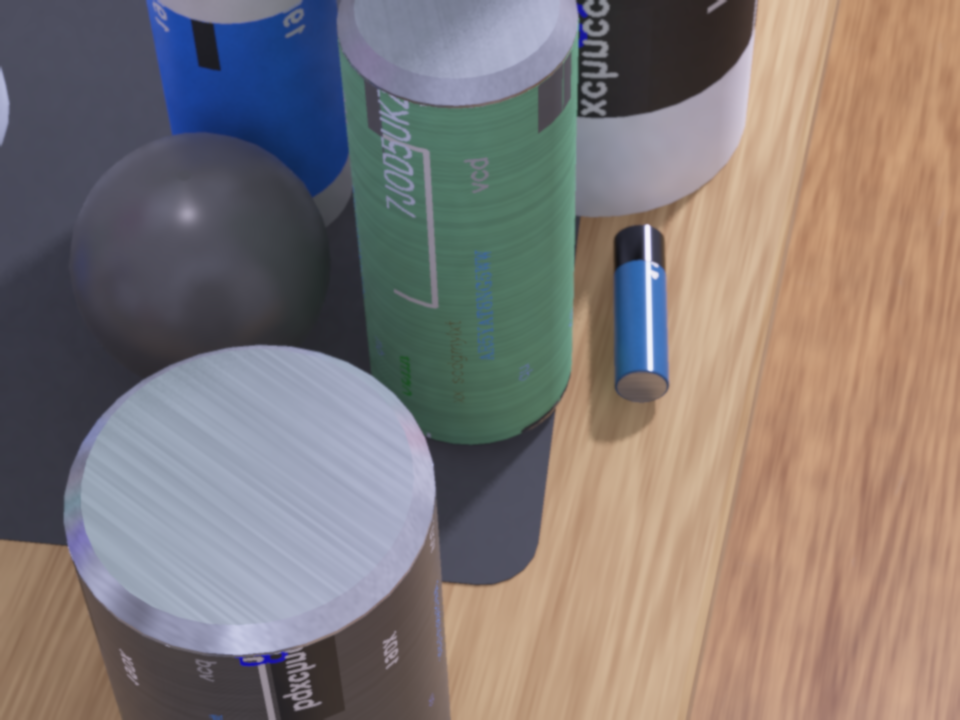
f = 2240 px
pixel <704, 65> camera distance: 592 millimetres.
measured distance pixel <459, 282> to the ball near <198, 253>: 67 millimetres.
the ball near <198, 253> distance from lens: 543 millimetres.
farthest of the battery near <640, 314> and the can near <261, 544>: The battery.
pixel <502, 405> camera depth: 563 millimetres.
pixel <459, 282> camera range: 522 millimetres.
